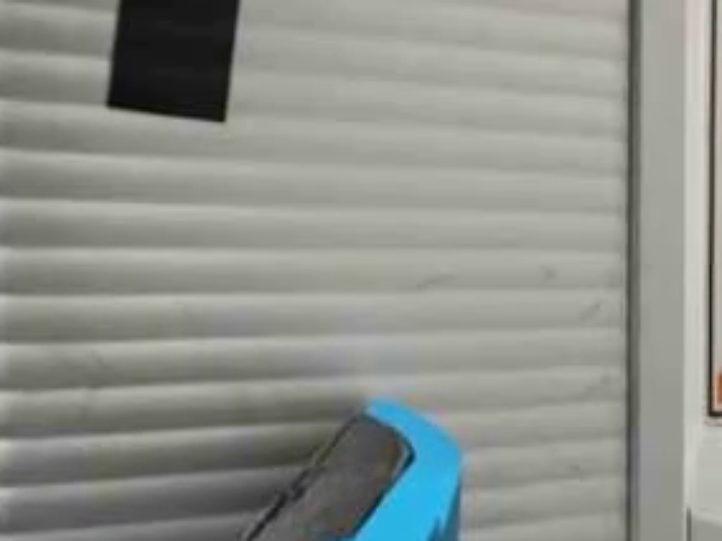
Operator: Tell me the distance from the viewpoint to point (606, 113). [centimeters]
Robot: Estimated at 17.9 centimeters.
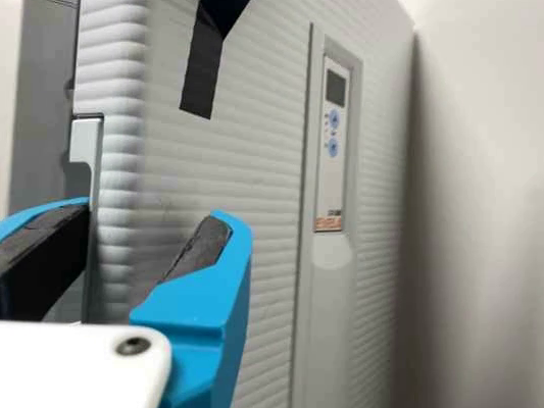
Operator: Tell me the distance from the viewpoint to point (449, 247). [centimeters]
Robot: Estimated at 34.3 centimeters.
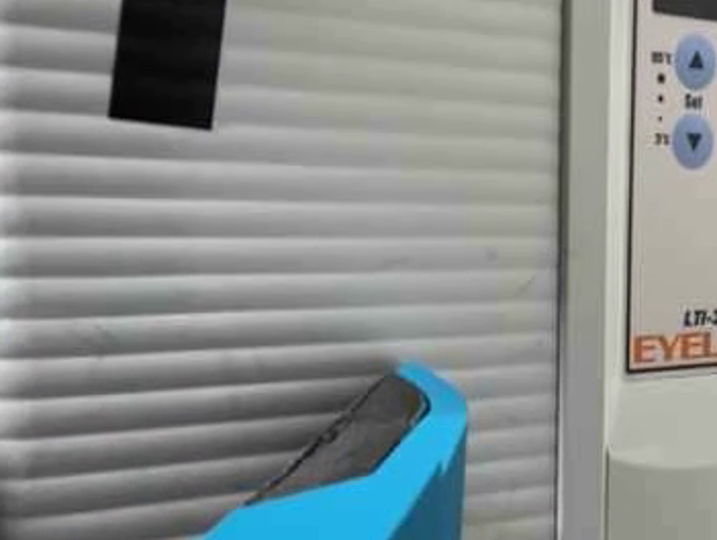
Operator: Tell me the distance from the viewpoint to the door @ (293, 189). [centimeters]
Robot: Estimated at 15.1 centimeters.
